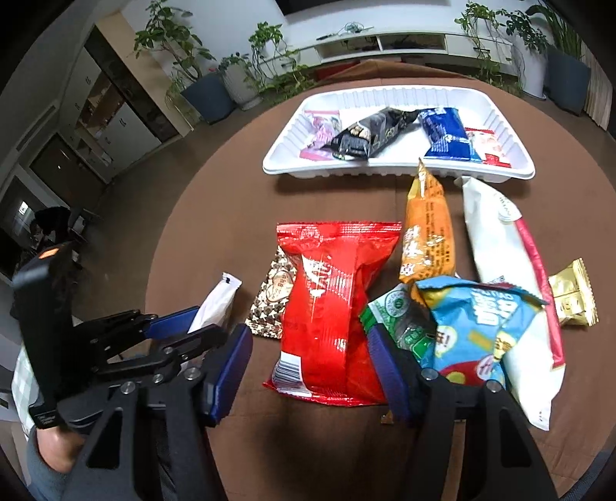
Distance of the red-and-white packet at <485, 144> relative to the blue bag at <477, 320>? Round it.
Roughly 20 cm.
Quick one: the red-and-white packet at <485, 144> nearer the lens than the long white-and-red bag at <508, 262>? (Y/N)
N.
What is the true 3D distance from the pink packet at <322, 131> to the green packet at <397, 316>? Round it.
Roughly 23 cm.
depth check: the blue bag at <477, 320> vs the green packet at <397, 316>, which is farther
The green packet.
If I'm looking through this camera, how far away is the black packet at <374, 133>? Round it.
Roughly 20 cm.
